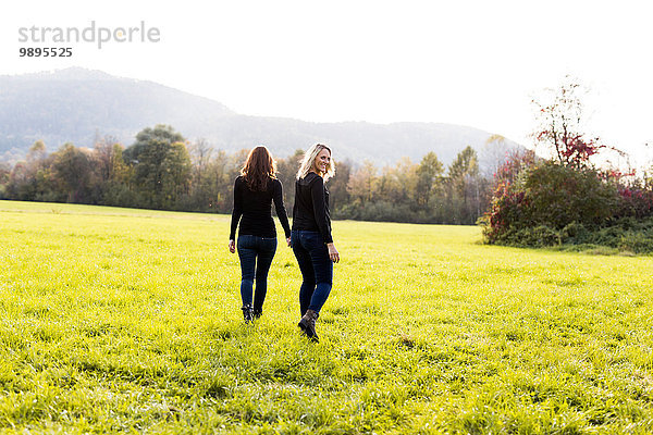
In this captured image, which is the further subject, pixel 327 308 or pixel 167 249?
pixel 167 249

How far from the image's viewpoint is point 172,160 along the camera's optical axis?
73188 millimetres

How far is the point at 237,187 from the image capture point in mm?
5789

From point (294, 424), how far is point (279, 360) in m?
1.28

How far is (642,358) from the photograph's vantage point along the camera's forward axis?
494 centimetres

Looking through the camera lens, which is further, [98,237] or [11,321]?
[98,237]

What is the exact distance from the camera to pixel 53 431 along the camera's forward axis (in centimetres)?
318

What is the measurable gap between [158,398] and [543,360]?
177 inches

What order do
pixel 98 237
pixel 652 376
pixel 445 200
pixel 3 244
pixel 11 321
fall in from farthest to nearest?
pixel 445 200, pixel 98 237, pixel 3 244, pixel 11 321, pixel 652 376

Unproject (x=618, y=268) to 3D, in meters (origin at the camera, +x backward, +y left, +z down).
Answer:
(-12.26, -9.18, 1.59)

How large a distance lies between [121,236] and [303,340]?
14.3 metres

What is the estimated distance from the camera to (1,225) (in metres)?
19.2

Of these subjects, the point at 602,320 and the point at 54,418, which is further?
the point at 602,320

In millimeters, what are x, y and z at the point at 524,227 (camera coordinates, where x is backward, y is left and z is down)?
(-21406, -10840, 567)

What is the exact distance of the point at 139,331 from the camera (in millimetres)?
5445

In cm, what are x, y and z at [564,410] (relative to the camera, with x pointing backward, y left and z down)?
(-376, -229, 186)

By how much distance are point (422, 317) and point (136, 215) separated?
4527 cm

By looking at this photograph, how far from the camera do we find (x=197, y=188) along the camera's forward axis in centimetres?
7350

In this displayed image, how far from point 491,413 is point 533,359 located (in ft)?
5.46

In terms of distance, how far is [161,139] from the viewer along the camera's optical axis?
74875mm

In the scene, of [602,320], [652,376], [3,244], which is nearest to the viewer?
[652,376]

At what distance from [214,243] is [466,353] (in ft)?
44.8

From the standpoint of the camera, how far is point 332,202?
75562mm
